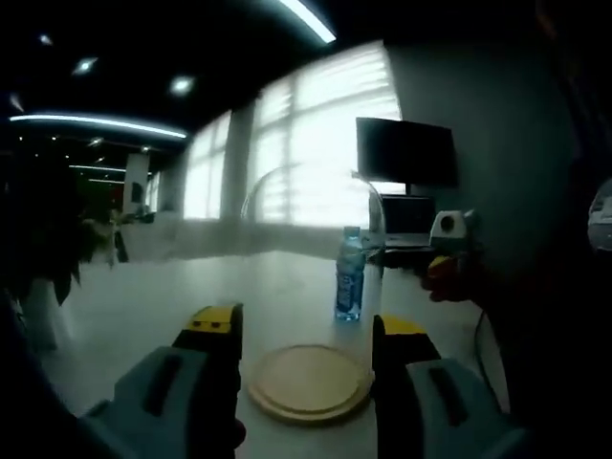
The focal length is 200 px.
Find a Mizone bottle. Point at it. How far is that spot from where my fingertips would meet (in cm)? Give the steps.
Where the fingertips would meet: pixel (305, 301), depth ≈ 12.4 cm
Mizone bottle: pixel (350, 277), depth ≈ 41.0 cm
Forward = object depth - fingertip depth = 41.0 - 12.4 = 28.6 cm
Right of the fingertips ≈ 8.9 cm
Down from the fingertips ≈ 6.3 cm
Total distance = sqrt(forward^2 + right^2 + down^2) = sqrt(28.6^2 + 8.9^2 + 6.3^2) = 30.6 cm
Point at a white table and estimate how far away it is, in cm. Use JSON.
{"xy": [144, 306], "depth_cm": 34.1}
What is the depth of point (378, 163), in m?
1.036
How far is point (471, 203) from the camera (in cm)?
98.4
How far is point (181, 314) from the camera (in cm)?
36.0
